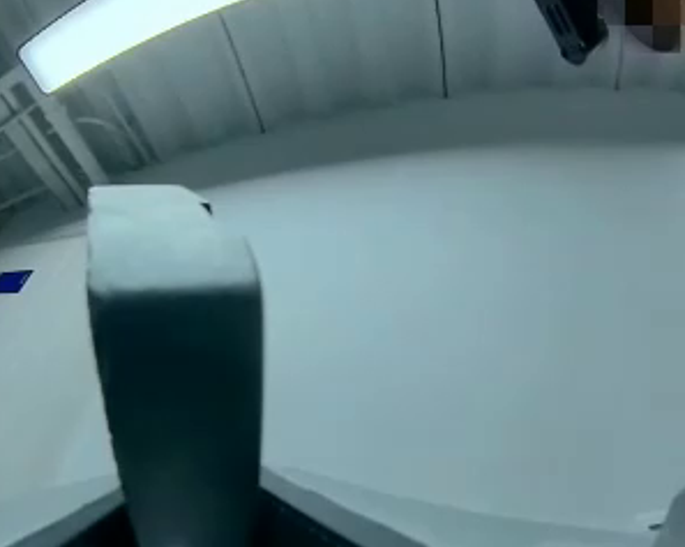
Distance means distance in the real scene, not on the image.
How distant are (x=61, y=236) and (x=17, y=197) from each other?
686mm

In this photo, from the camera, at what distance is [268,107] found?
4.526 feet

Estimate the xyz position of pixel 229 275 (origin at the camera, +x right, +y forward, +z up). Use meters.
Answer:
(-0.020, 0.060, 0.000)

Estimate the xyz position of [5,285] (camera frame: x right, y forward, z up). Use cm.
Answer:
(-126.3, 91.4, -2.2)

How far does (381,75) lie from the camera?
1316 mm

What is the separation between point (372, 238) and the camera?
34.61 inches

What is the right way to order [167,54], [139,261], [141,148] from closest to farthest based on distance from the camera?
[139,261], [167,54], [141,148]

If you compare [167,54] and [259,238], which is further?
[167,54]

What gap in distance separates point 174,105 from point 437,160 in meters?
1.07

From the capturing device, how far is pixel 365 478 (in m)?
0.50

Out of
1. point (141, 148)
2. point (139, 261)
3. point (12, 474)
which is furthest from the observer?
point (141, 148)

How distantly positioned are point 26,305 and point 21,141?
839 mm

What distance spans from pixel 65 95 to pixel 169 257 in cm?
178.9

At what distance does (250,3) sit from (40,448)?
153.0 centimetres

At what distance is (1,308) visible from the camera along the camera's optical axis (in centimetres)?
82.5

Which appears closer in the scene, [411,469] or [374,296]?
[411,469]

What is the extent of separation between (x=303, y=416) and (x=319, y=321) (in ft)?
0.68

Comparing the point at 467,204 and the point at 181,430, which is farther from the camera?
the point at 467,204

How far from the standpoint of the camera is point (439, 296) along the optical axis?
2.427 feet

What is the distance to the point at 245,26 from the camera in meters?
1.13

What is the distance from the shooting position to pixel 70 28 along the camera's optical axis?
2.444ft

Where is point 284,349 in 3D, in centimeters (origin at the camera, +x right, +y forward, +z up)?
(-10.8, 67.5, -15.0)

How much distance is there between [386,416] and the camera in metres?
0.57
